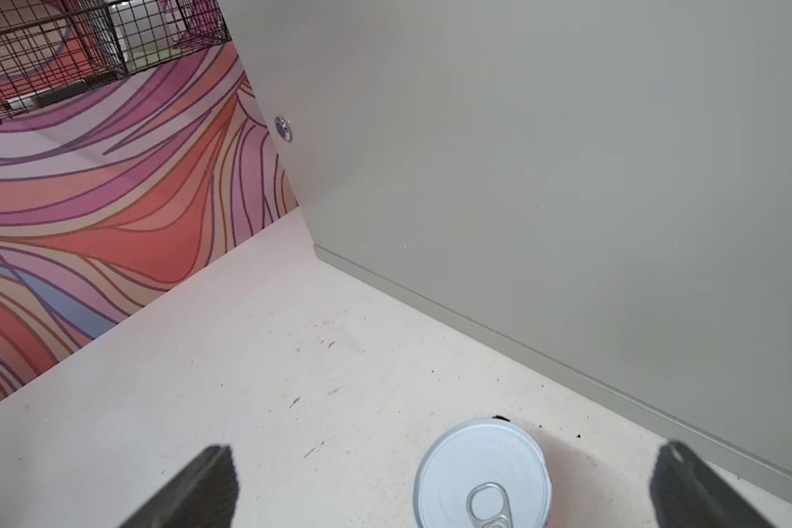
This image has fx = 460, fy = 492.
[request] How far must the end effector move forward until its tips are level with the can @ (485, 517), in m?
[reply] About 0.080 m, forward only.
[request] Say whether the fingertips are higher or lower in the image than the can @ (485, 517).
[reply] The fingertips are higher in the image.
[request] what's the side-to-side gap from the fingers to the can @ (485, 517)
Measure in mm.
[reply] 24 mm to the right or so.
